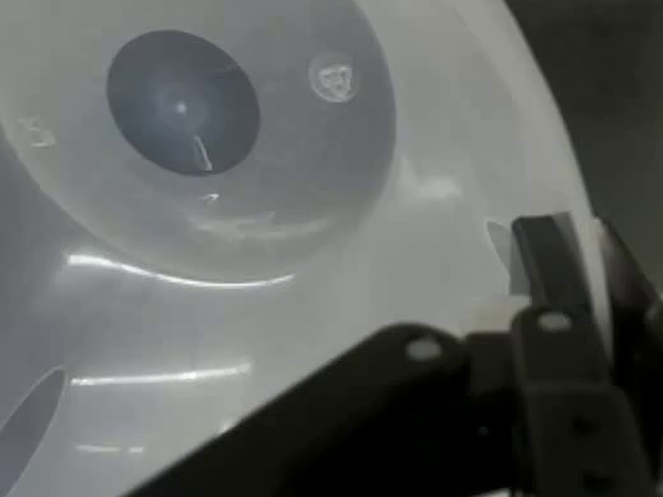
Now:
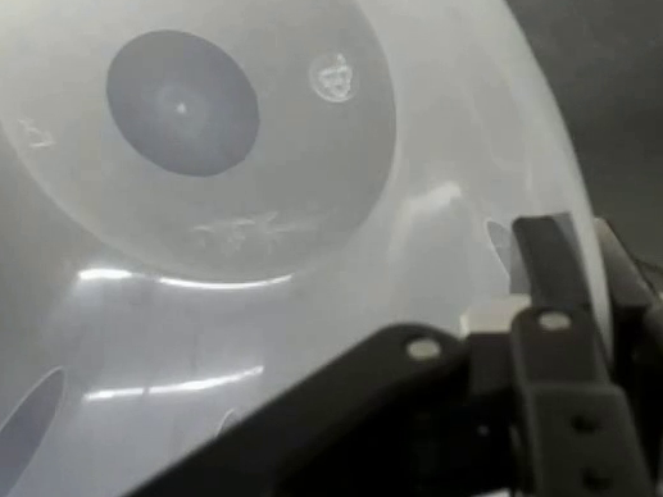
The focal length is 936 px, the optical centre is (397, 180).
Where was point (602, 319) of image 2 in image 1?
on the gripper
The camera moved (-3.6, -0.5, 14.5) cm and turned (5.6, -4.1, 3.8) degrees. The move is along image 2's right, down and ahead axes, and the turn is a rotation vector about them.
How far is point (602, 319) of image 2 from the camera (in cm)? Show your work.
In image 1: it moves with the camera, so can't triangulate
Estimated depth ≈ 13.6 cm
